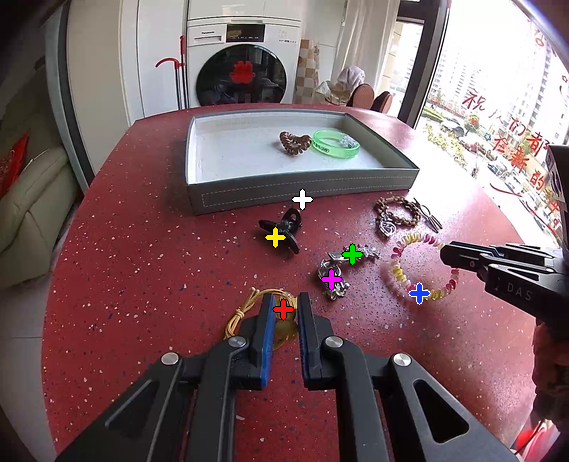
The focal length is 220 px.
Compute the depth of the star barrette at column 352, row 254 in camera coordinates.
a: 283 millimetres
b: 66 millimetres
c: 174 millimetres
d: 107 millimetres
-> c
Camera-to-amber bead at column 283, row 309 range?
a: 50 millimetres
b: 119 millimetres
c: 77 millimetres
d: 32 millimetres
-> b
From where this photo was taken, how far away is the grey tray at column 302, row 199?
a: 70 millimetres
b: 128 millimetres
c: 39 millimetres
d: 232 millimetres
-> d
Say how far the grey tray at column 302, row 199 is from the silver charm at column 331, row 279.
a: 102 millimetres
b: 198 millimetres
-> a
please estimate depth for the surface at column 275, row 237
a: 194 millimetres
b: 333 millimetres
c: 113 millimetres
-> a
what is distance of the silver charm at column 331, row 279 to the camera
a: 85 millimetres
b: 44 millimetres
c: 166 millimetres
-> c
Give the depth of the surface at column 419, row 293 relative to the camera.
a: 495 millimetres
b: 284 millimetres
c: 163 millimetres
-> c
